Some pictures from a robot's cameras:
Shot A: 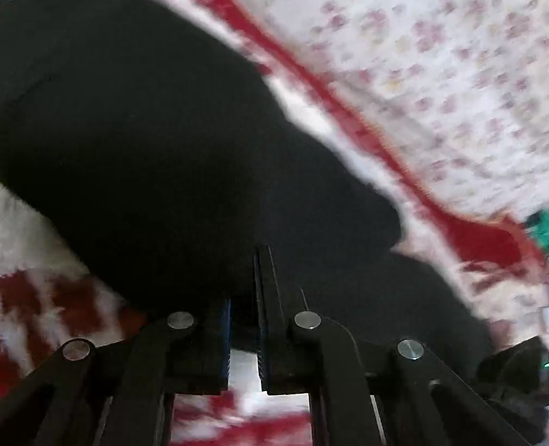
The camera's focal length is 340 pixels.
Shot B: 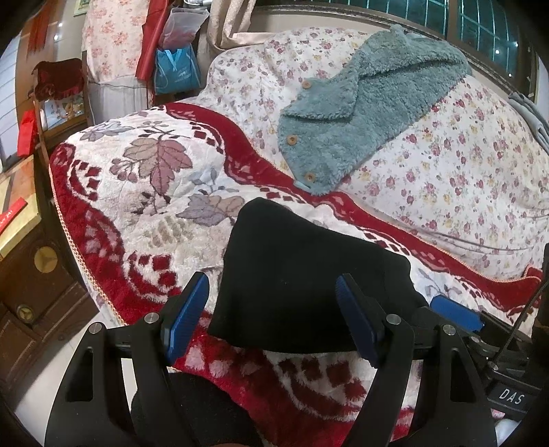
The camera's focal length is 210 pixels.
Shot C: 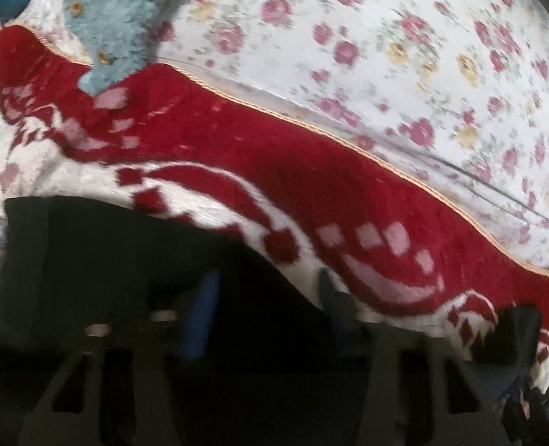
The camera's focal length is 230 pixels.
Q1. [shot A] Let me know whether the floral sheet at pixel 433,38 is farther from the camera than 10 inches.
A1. Yes

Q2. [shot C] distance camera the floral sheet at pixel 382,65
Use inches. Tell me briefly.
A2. 5.5 inches, roughly.

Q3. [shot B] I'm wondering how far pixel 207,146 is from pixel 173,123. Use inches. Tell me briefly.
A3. Best guess: 4.8 inches.

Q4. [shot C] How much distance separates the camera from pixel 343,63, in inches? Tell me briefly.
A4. It's 5.9 inches away.

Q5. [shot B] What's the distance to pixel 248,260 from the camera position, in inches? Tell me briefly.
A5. I'd estimate 7.5 inches.

